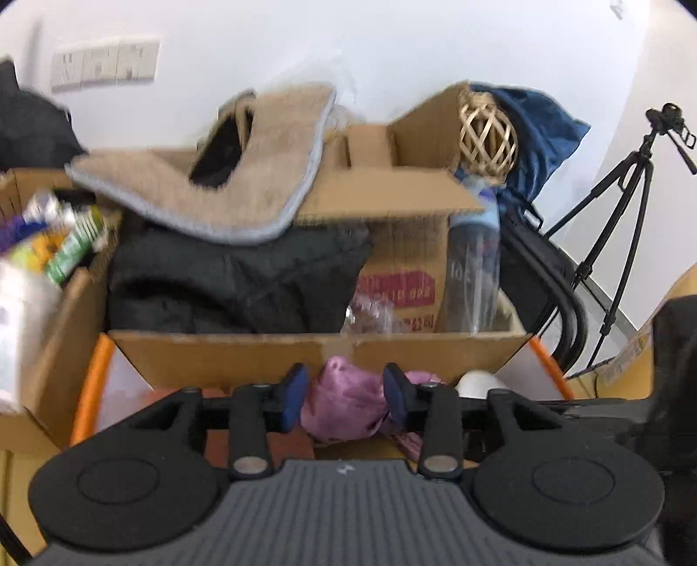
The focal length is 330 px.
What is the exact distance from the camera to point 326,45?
497 millimetres

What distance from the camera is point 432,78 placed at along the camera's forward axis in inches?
23.01

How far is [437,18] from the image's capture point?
48.7 cm

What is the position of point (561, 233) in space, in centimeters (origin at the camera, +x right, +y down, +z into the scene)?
(81.2, -21.9, 102.5)

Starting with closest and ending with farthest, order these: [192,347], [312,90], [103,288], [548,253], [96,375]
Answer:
[96,375] < [192,347] < [103,288] < [312,90] < [548,253]

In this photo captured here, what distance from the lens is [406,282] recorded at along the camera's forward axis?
1.224ft

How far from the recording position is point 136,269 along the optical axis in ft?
0.68

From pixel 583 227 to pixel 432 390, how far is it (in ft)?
4.16

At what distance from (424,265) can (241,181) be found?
223 mm

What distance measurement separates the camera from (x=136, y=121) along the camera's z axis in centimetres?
48.4

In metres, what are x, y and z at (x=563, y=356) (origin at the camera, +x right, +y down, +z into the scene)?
(0.239, 0.072, 0.298)

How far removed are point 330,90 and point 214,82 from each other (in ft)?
0.90

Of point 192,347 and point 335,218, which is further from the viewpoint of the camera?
point 335,218

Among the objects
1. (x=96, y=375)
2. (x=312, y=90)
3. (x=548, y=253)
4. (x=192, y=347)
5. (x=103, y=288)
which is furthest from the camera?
(x=548, y=253)

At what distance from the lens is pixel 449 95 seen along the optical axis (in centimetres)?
33.3

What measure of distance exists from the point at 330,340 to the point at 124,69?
654mm

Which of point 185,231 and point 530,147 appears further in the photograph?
point 530,147

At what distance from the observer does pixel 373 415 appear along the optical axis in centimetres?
18.5

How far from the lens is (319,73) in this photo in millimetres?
497

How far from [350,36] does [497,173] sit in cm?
40.6

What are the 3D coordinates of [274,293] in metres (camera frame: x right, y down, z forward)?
(-0.049, 0.002, 0.218)

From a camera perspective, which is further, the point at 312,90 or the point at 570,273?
the point at 570,273

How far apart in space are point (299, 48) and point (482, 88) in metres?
0.37
